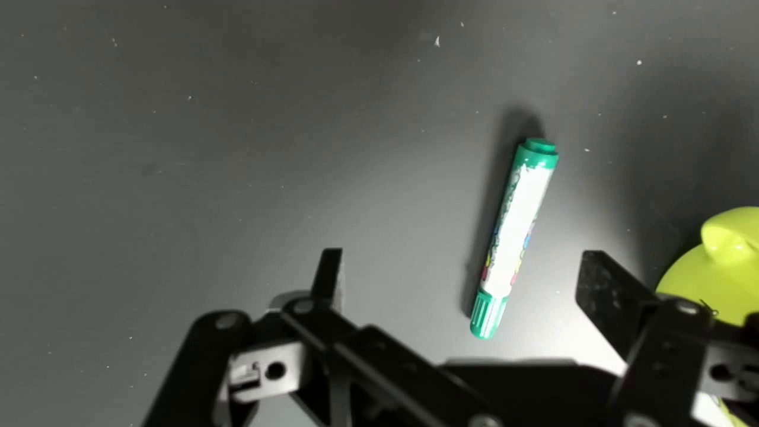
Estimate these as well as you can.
Input: How far into the scene is the mug, counting from the camera? Use centimetres. A rough figure will do.
Output: 22 cm
Input: Give me the range from the camera to the marker. Use centimetres. A rough figure will do.
Output: 22 cm
Input: Would you mind estimating how wide the marker is? Use centimetres. A rough figure will do.
Output: 2 cm
